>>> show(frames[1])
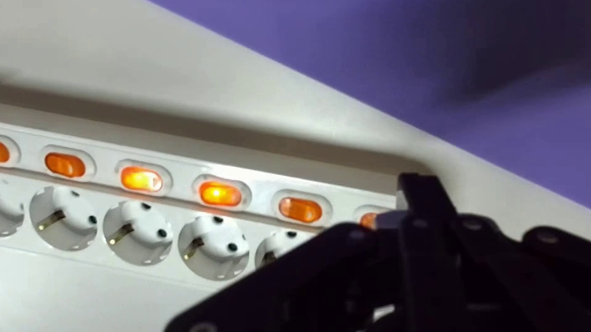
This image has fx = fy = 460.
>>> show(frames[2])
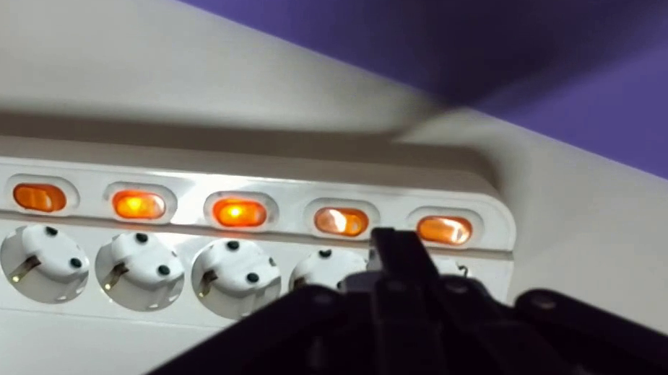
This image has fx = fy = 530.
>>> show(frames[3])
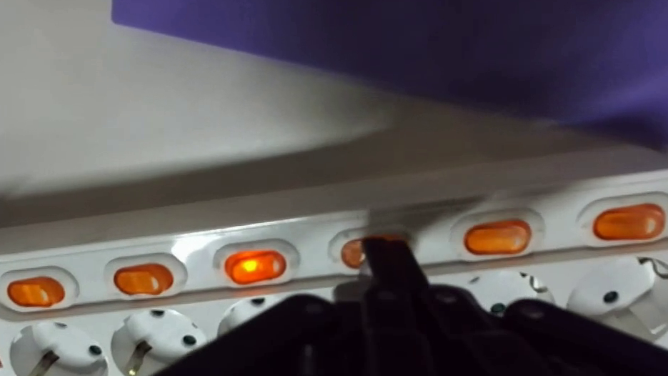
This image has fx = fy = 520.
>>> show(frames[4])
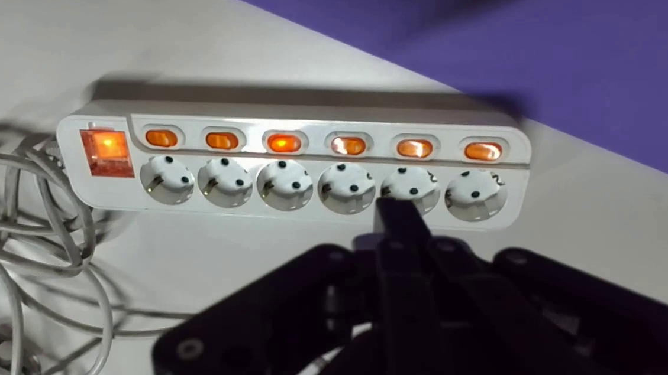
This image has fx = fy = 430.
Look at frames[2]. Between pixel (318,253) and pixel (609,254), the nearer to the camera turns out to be pixel (318,253).
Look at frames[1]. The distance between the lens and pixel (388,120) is 24.6 cm.
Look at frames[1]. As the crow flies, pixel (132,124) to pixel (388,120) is 14.9 cm.
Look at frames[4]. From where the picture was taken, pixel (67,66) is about 30.3 cm away.
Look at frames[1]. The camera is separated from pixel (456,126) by 24.0 cm.
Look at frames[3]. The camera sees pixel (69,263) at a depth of 17.8 cm.
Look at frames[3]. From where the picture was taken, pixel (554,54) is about 20.0 cm away.
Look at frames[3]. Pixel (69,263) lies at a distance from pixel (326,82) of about 11.4 cm.
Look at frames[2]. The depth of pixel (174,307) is 22.6 cm.
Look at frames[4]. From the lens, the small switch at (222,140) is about 28.0 cm away.
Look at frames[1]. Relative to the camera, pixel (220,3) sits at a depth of 24.1 cm.
